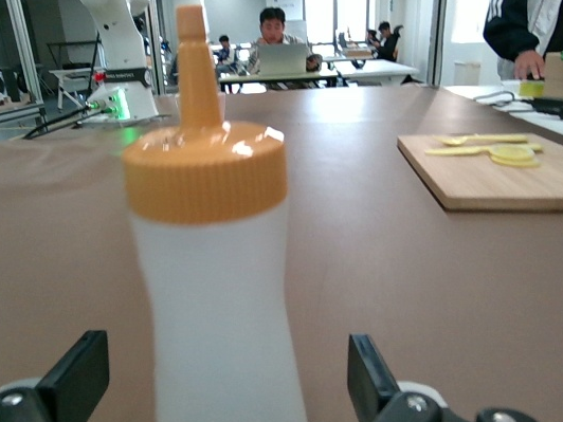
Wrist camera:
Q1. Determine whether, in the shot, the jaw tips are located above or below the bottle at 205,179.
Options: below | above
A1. below

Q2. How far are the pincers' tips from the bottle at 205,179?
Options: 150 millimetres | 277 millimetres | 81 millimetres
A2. 81 millimetres

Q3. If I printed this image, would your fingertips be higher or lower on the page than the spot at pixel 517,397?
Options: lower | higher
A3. higher

